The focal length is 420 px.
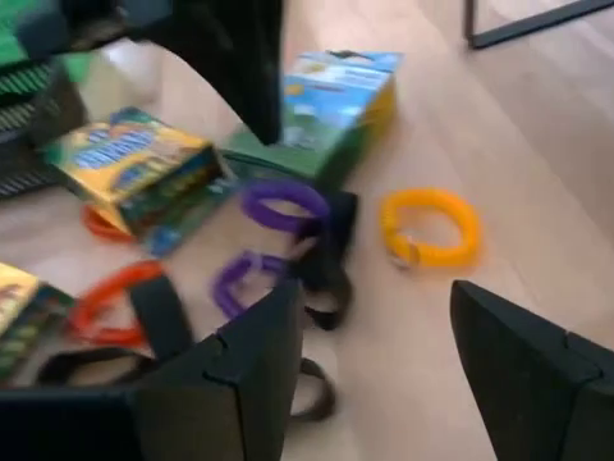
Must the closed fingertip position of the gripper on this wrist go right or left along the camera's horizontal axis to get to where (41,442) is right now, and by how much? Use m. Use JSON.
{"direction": "left", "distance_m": 0.042}

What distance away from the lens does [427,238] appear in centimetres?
21.2

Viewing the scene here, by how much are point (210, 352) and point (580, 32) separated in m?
0.336

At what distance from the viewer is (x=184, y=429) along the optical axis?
4.4 centimetres

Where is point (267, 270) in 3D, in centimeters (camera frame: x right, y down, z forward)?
(-2.0, 2.1, 22.3)

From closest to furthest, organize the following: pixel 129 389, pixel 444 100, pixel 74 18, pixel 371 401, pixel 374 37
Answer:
pixel 129 389 → pixel 371 401 → pixel 74 18 → pixel 444 100 → pixel 374 37

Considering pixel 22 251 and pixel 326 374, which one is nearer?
pixel 326 374

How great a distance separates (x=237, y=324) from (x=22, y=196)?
1.048ft

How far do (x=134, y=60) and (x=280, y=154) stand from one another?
0.265 m

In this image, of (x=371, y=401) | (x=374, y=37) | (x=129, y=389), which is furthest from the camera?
(x=374, y=37)

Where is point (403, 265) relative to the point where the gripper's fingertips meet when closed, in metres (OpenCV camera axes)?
(0.029, 0.000, 0.099)

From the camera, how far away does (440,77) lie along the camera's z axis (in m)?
0.286

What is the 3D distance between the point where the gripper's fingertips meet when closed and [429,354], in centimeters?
8.7

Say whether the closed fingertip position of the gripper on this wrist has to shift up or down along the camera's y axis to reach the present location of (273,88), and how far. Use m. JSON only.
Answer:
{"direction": "up", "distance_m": 0.087}

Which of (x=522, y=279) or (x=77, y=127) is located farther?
(x=77, y=127)

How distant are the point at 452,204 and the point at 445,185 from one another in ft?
0.066

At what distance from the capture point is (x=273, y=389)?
77 mm

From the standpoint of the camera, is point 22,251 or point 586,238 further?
point 22,251

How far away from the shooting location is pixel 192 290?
23.4 centimetres

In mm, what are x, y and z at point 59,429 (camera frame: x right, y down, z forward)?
(-20, 16, 35)

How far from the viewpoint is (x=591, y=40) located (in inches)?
10.58

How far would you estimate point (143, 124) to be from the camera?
0.971 ft

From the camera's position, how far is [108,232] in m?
0.269

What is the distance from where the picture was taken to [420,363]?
0.585ft

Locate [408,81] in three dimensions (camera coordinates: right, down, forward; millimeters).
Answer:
(73, -107, 292)

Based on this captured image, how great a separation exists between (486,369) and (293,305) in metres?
0.042

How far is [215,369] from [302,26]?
1.235 ft
